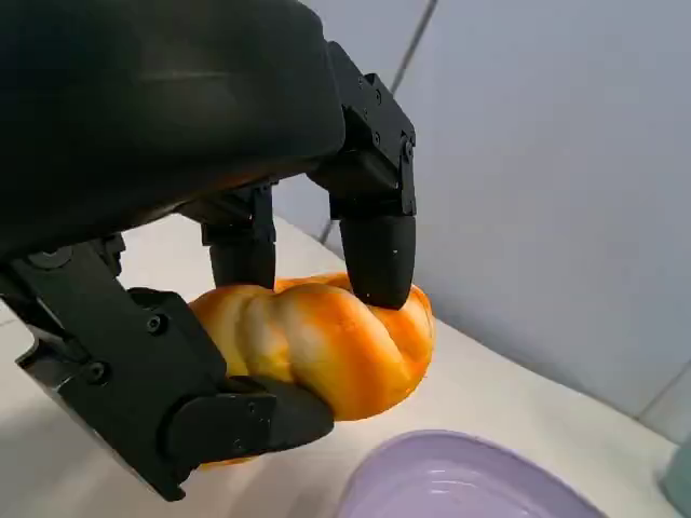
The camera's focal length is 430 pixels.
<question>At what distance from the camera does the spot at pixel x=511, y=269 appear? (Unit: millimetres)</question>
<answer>443</answer>
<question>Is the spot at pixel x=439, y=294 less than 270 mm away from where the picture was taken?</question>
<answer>No.</answer>
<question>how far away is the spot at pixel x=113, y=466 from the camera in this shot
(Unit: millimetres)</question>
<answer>163</answer>
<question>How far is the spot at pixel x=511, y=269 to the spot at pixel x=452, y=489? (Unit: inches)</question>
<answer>10.7</answer>
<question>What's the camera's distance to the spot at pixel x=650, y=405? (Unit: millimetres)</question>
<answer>433</answer>
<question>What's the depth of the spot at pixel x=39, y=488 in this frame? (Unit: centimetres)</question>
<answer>14.6</answer>
